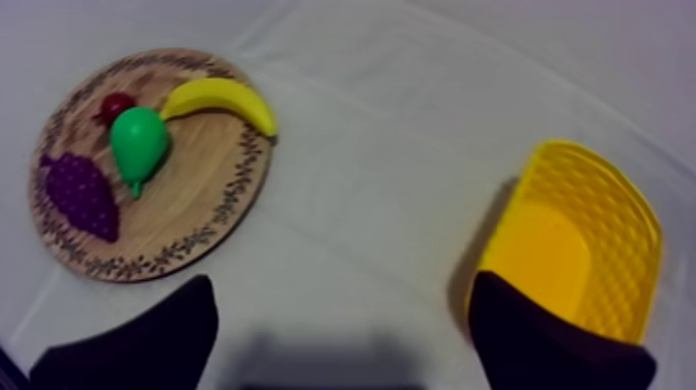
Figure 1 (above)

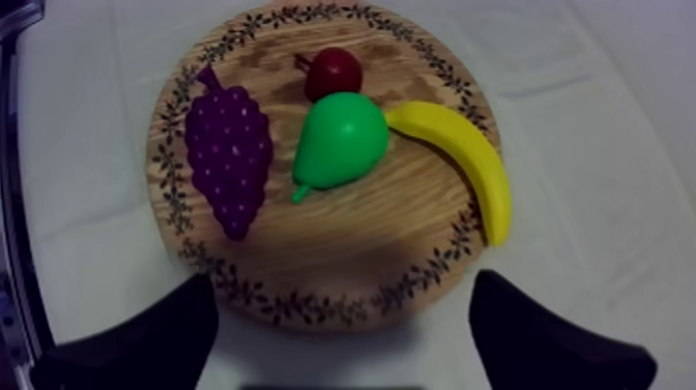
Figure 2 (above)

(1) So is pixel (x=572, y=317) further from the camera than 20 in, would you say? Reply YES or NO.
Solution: NO
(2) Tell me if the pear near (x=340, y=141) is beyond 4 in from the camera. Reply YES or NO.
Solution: YES
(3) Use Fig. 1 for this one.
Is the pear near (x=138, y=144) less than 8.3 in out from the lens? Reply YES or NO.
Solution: NO
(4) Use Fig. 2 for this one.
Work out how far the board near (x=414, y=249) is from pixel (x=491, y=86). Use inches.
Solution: It's about 7.5 in.
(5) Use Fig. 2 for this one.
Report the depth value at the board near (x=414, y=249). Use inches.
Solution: It's roughly 12.2 in from the lens.
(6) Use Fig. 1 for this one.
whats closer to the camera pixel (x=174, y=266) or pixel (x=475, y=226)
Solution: pixel (x=174, y=266)
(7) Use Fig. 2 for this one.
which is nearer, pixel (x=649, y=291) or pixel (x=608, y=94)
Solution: Pixel (x=649, y=291) is nearer.
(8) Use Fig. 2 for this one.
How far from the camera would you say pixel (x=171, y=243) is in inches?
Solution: Maybe 10.8 in.
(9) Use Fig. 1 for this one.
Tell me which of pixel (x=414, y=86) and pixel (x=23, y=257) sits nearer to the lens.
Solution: Closer: pixel (x=23, y=257)
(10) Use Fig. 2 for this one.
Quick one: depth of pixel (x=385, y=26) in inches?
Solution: 14.6 in or so.
